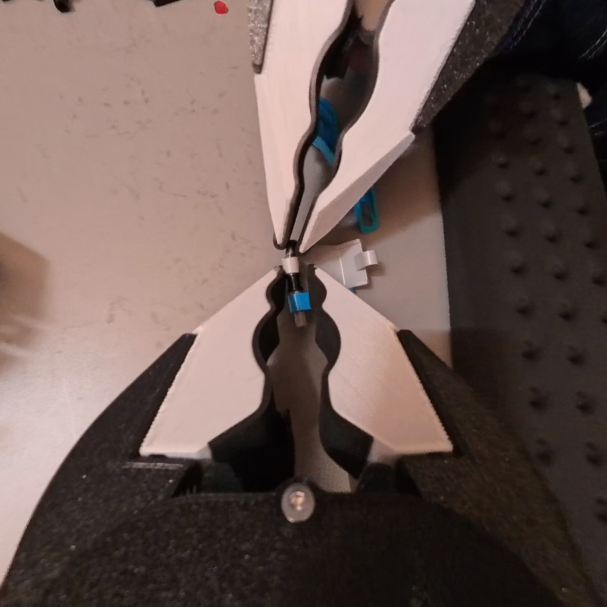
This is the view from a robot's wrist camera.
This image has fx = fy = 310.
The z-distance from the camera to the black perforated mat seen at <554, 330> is 152 millimeters.
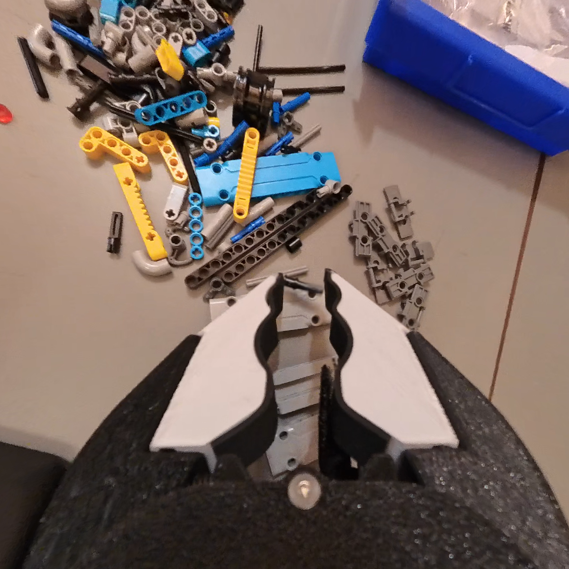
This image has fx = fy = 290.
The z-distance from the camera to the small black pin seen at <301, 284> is 177 millimeters.
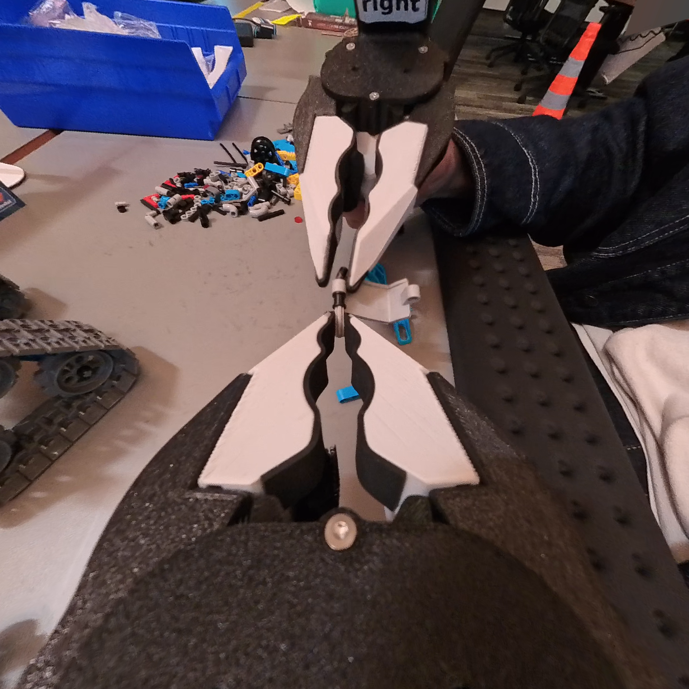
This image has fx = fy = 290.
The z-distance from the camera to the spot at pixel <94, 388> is 188 millimeters.
